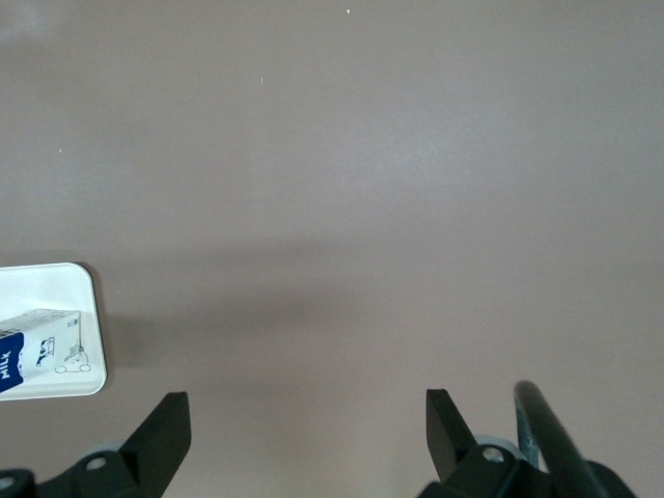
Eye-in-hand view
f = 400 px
[INFO] milk visible: Yes
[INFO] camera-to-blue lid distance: Blue lid not visible
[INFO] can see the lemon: No
